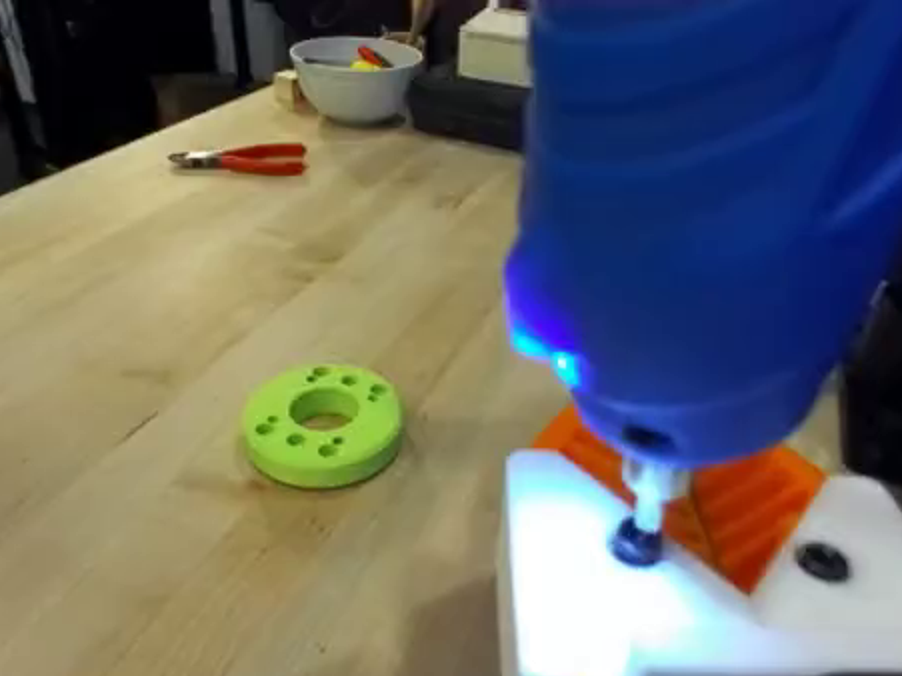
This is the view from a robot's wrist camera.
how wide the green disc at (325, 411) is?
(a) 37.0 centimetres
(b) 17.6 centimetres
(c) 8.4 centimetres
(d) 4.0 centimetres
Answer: c
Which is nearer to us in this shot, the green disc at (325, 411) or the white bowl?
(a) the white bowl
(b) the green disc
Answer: b
